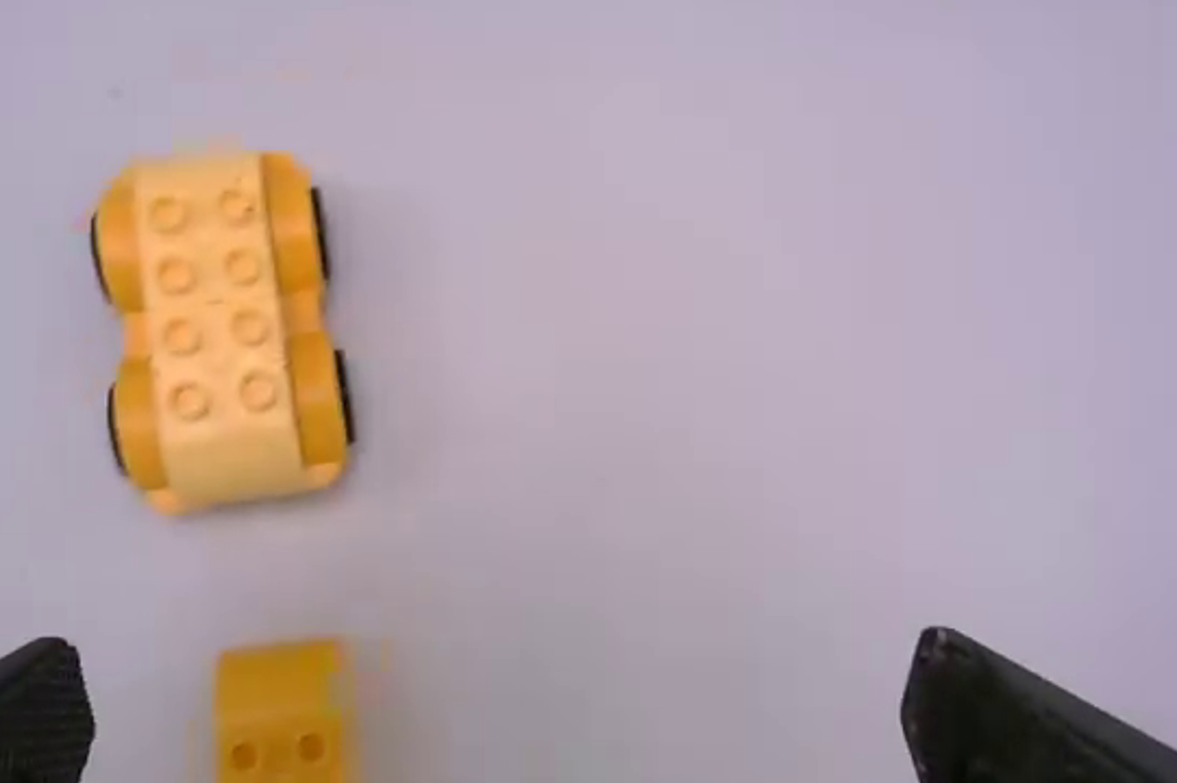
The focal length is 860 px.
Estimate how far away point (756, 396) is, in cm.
26.2
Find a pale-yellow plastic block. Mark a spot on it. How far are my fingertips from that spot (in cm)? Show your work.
Where the fingertips would meet: pixel (493, 681), depth ≈ 9.5 cm
Pale-yellow plastic block: pixel (283, 727), depth ≈ 20.0 cm
Forward = object depth − fingertip depth = 20.0 − 9.5 = 10.5 cm
Right of the fingertips ≈ -4.9 cm
Down from the fingertips ≈ 5.0 cm
Total distance = √(forward² + right² + down²) = √(10.5² + (-4.9)² + 5.0²) = 12.6 cm
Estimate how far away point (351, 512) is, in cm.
24.0
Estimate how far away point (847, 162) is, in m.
0.282
